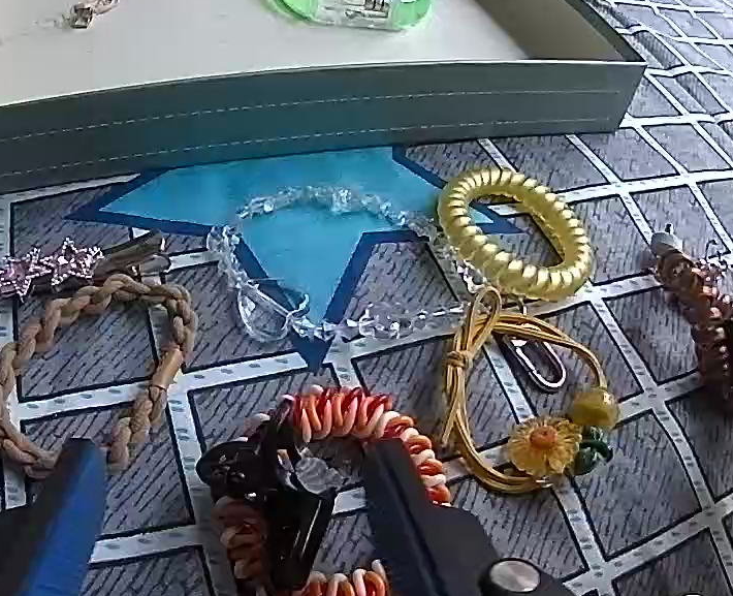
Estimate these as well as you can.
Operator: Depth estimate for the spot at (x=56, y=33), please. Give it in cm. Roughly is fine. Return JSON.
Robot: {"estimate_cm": 24}
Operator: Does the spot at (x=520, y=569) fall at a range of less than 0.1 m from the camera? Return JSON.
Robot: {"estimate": true}
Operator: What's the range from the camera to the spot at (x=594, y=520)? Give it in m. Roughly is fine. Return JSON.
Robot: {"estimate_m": 0.15}
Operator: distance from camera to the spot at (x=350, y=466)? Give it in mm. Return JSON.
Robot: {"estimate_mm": 148}
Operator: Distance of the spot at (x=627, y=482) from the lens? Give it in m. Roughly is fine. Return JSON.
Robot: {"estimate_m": 0.16}
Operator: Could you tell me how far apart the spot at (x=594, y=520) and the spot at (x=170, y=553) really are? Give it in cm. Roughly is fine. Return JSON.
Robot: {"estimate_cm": 10}
